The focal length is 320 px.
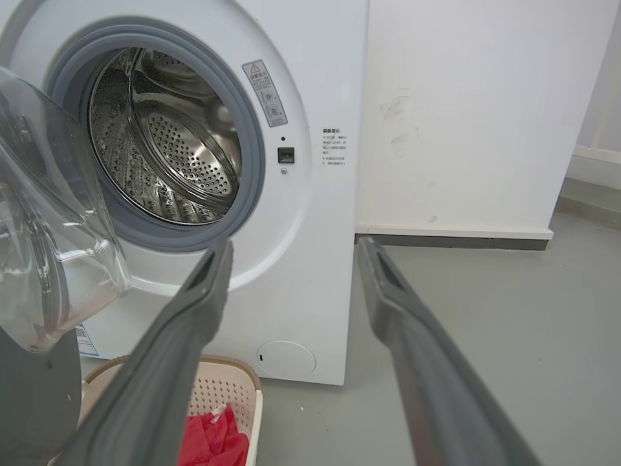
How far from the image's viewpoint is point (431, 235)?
1122mm

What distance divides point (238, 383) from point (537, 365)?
659mm

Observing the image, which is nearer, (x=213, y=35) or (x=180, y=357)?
(x=180, y=357)

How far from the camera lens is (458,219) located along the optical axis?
3.600 feet

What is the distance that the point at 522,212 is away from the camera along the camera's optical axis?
1.074 metres

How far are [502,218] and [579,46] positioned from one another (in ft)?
1.673

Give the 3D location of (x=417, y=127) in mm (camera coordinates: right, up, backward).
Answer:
(316, 315, -974)

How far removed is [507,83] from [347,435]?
3.199ft

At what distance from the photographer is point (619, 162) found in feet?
4.119

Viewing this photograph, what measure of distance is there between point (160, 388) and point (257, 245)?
461mm

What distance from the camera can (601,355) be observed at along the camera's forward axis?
754mm

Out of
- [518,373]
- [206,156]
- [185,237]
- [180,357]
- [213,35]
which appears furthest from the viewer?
[206,156]

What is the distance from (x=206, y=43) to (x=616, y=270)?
4.333 feet

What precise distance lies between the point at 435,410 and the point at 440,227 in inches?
44.53

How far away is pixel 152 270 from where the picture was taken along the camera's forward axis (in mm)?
564

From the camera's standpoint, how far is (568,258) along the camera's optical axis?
110.0cm

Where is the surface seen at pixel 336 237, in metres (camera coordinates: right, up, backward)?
(0.036, -0.006, -0.482)

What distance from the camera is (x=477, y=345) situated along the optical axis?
784 millimetres

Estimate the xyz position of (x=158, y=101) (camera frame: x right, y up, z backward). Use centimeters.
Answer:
(-39.9, 34.6, -80.6)

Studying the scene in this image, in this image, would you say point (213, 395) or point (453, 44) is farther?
point (453, 44)

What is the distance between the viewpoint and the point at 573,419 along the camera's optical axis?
621mm

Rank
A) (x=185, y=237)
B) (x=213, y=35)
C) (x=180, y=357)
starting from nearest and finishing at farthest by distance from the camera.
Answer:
(x=180, y=357) → (x=213, y=35) → (x=185, y=237)

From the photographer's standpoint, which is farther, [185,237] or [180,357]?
[185,237]
